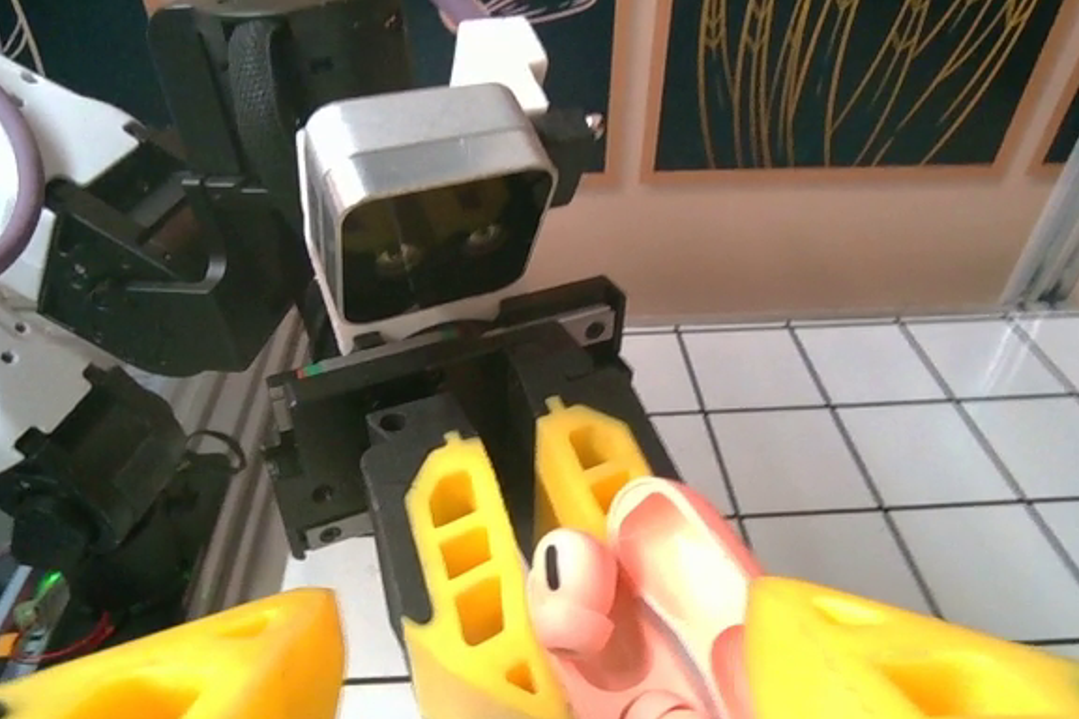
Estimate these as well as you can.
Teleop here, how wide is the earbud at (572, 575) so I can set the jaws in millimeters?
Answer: 15 millimeters
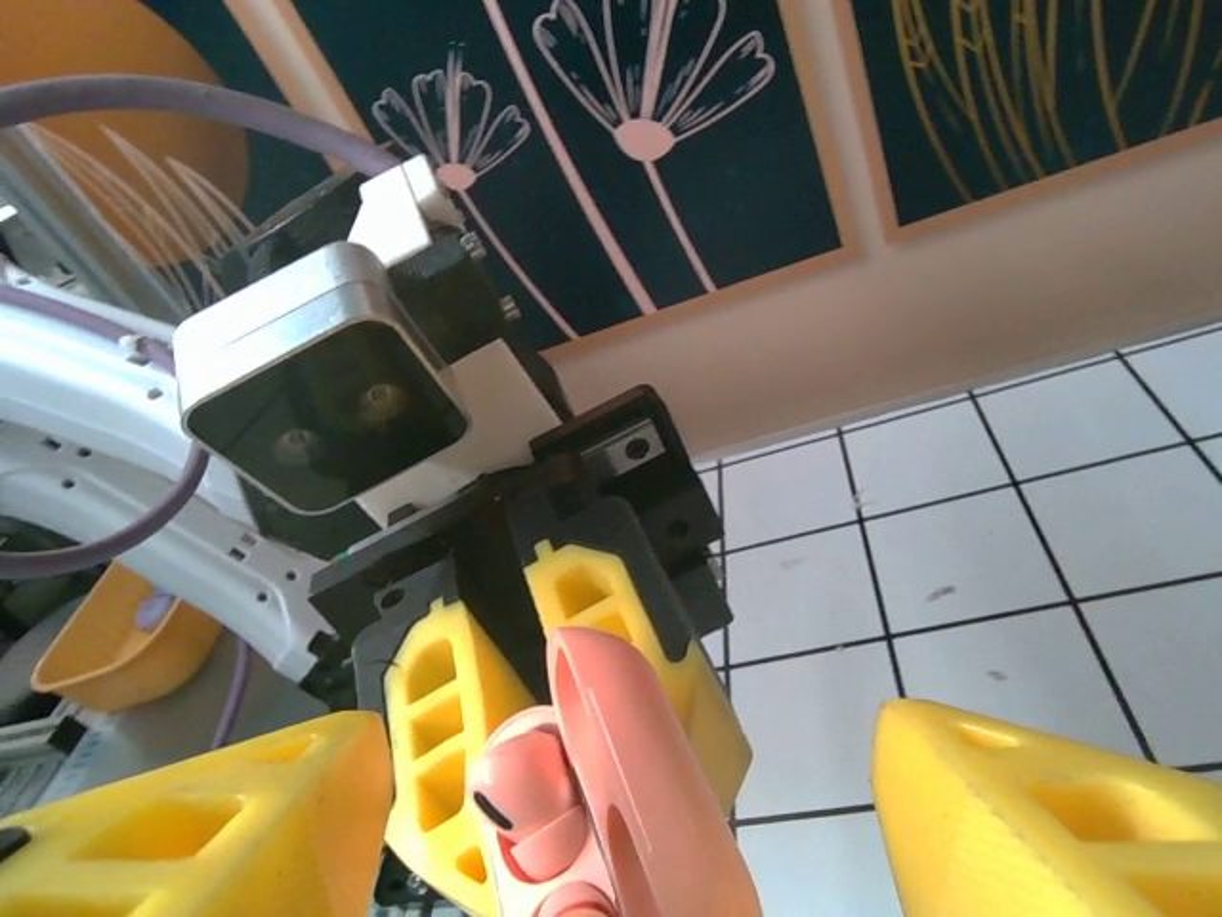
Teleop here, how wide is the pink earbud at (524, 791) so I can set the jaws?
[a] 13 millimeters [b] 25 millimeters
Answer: a
